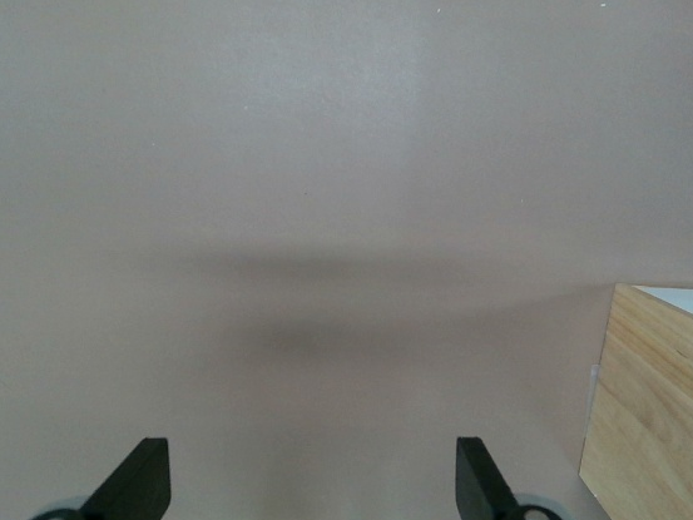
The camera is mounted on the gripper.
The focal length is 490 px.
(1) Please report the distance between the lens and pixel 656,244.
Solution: 55 centimetres
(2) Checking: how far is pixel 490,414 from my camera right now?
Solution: 60 centimetres
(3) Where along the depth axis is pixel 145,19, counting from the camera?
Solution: 49 centimetres
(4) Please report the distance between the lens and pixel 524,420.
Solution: 60 centimetres
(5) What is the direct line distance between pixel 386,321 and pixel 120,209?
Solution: 32 centimetres
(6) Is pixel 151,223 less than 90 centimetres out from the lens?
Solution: yep
